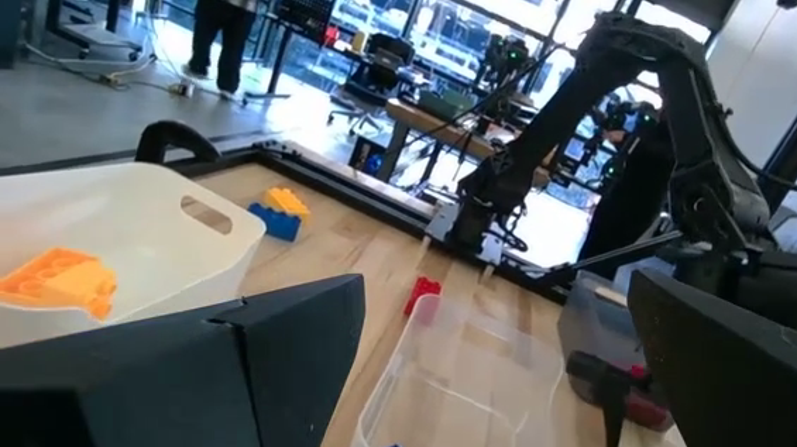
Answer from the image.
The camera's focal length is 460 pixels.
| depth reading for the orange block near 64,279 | 27.9 cm |
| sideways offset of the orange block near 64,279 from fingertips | left by 25.3 cm |
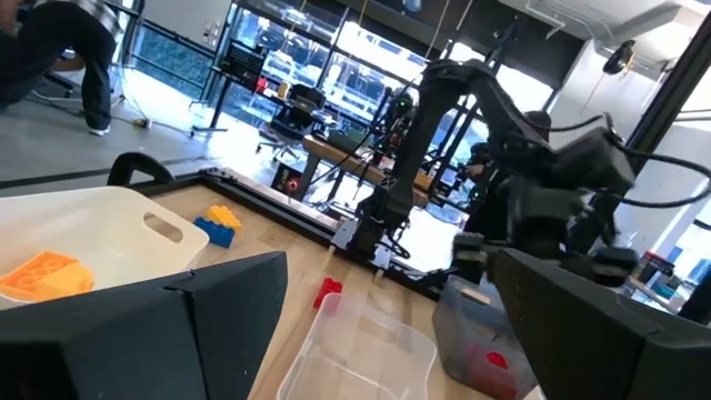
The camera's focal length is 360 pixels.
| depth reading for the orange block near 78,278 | 29.3 cm |
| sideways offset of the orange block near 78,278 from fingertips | left by 24.2 cm |
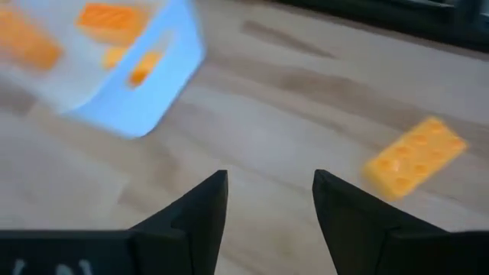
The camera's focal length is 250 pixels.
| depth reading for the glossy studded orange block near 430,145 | 17.4 cm |
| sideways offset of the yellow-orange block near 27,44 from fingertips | left by 22.9 cm |
